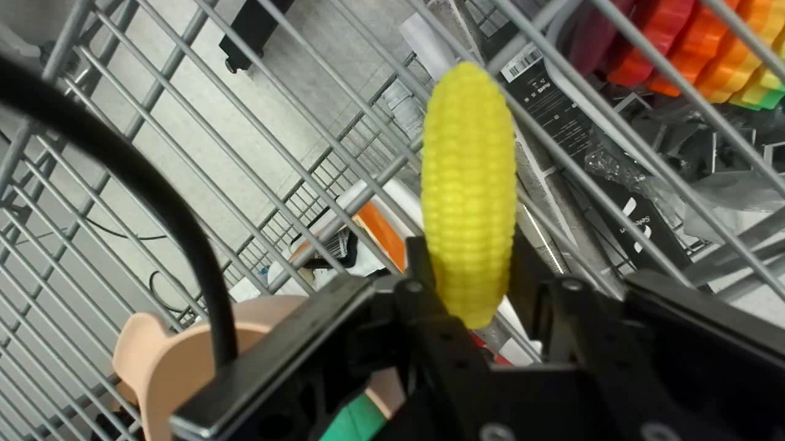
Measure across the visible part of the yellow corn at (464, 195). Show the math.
Actual size: about 3.2 cm
Opposite edges: (421, 198), (516, 192)
Size in pixels = sqrt((516 - 421)^2 + (198 - 192)^2) = 95 px
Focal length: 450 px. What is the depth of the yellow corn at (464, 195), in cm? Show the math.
Depth = focal length * actual size / size in pixels = 450 * 3.2 / 95 = 15.2 cm
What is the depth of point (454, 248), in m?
0.15
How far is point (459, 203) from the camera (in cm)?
14.6
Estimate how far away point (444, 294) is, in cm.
15.8
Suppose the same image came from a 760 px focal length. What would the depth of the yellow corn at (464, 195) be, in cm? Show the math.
Depth = focal length * actual size / size in pixels = 760 * 3.2 / 95 = 25.6 cm
